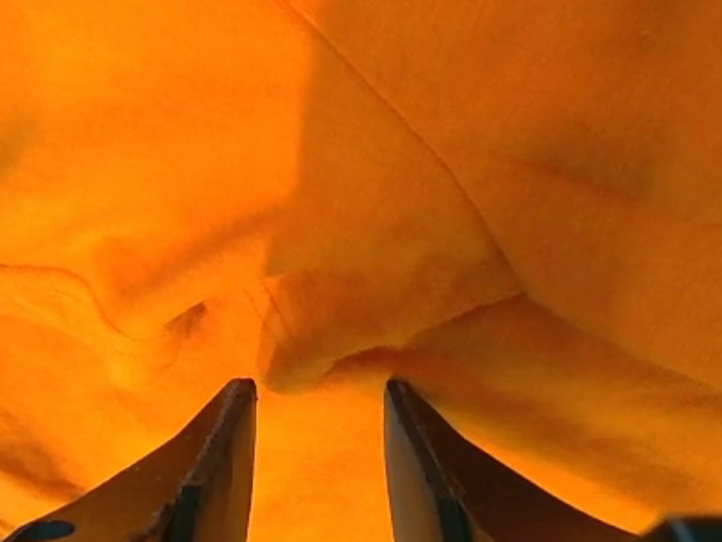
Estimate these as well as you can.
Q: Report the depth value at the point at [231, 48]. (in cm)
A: about 11.8 centimetres
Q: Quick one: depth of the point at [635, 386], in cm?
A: about 12.1 centimetres
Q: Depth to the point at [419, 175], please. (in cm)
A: about 11.7 centimetres
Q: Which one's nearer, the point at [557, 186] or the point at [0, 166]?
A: the point at [557, 186]
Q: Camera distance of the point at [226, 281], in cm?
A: about 13.6 centimetres
